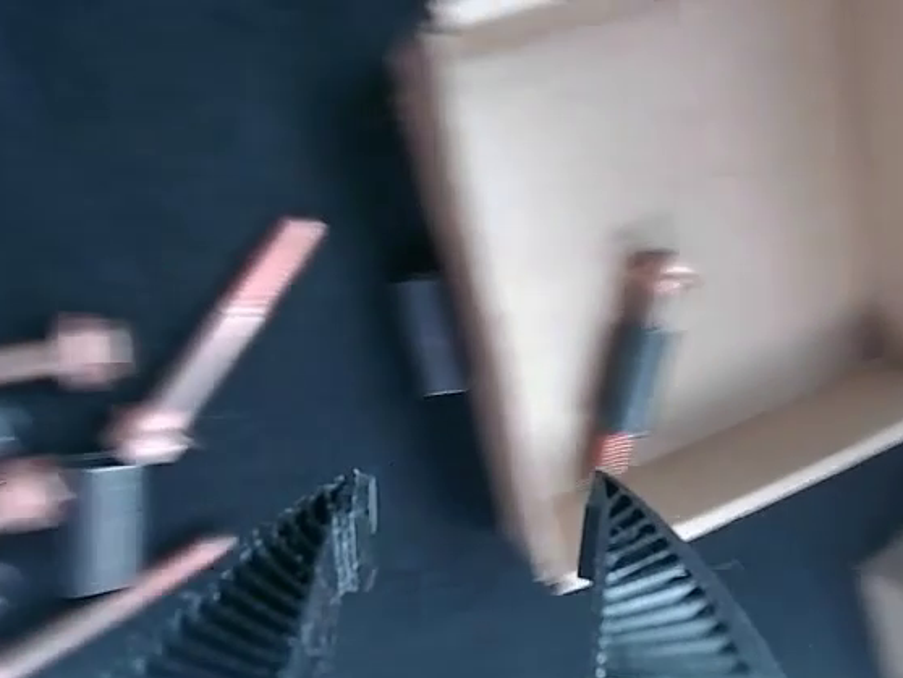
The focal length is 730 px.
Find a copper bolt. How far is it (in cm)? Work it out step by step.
Location: (146, 436)
Opposite edges: (128, 462), (325, 225)
Size in the image = √((325 - 128)² + (462 - 225)²) = 308 px
Actual size ≈ 8.5 cm
Depth = focal length × actual size / size in the image = 730 × 8.5 / 308 = 20.1 cm
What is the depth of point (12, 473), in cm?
19.3
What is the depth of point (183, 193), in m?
0.201
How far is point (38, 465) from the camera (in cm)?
19.7
